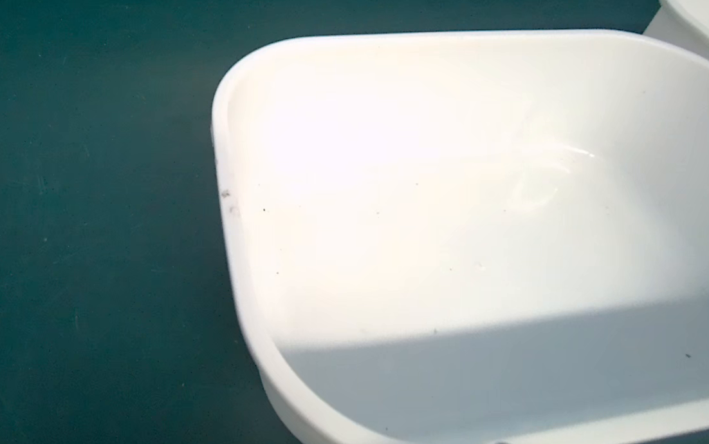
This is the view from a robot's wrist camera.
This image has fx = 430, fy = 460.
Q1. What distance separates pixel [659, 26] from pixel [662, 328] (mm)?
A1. Around 148 millimeters.

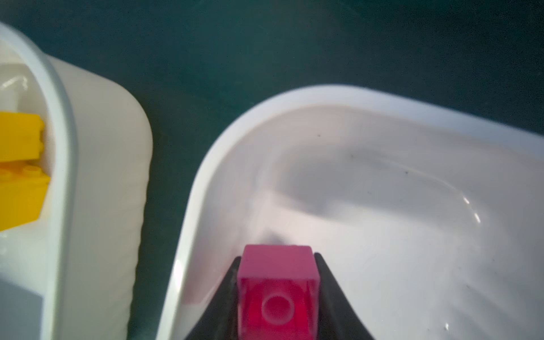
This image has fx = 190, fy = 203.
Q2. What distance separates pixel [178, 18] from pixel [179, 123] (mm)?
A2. Around 66 millimeters.

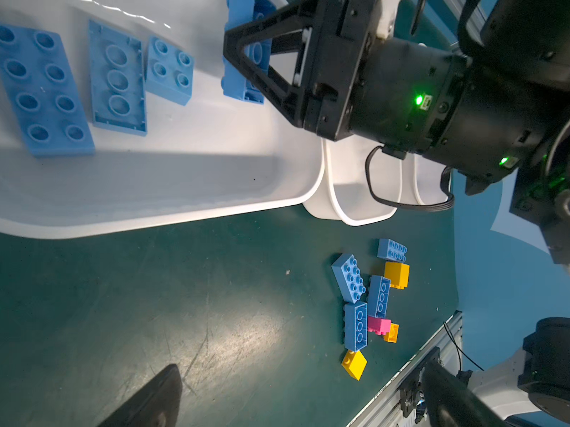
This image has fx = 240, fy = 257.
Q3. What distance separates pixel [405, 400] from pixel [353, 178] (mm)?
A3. Around 442 millimeters.

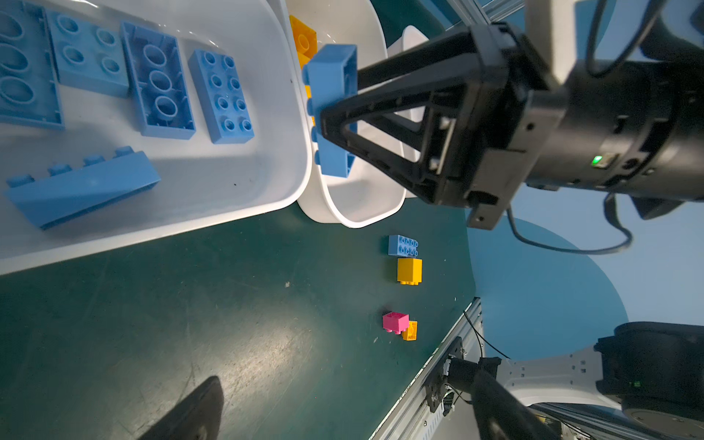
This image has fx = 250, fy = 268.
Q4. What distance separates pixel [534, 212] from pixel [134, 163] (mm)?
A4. Around 780 millimeters.

